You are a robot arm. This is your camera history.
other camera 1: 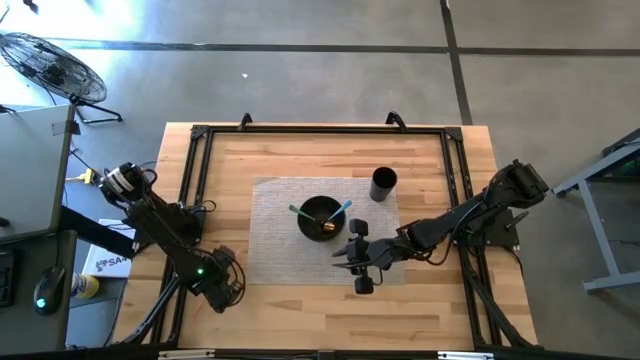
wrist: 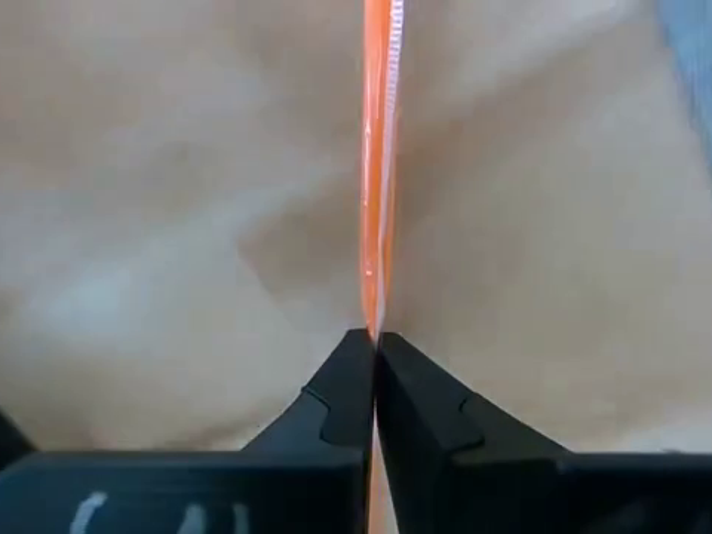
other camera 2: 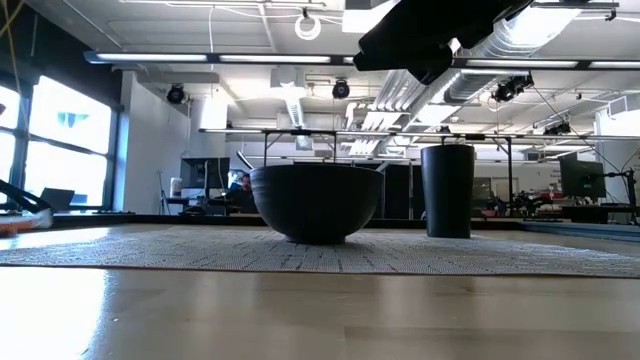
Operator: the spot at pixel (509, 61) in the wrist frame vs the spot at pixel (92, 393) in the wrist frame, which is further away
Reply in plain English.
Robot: Looks like the spot at pixel (92, 393) in the wrist frame.
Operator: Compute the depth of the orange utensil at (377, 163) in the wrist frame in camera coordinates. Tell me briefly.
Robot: 3.9 inches from the camera.
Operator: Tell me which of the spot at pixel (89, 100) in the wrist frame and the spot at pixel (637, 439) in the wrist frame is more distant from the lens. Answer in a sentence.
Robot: The spot at pixel (637, 439) in the wrist frame is deeper.
